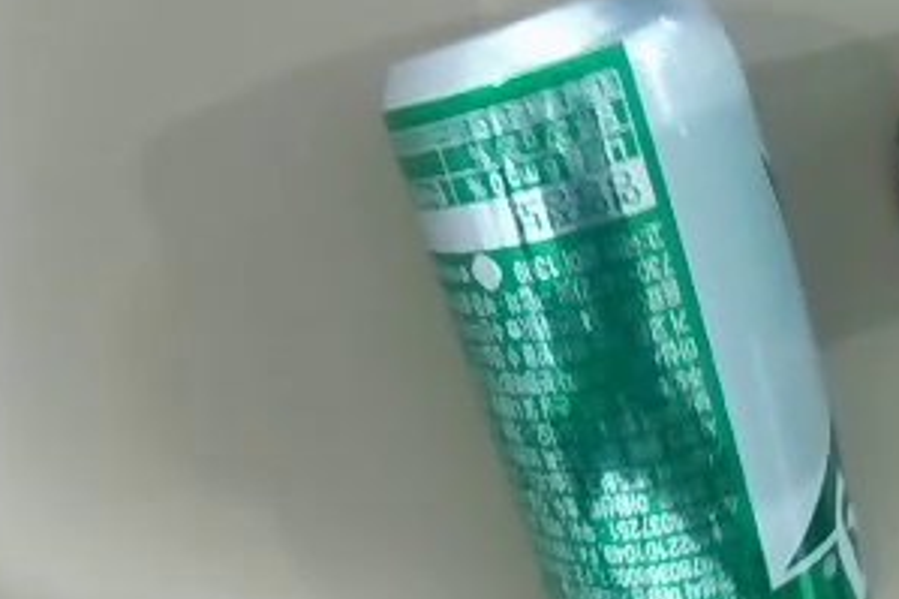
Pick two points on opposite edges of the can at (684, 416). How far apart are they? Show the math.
Physical size ≈ 4.7 cm
Opposite edges: (513, 473), (818, 372)
Apparent size = √((818 − 513)² + (473 − 372)²) = 321 px
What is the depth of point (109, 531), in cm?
18.4
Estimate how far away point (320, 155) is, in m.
0.17
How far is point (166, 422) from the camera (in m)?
0.18
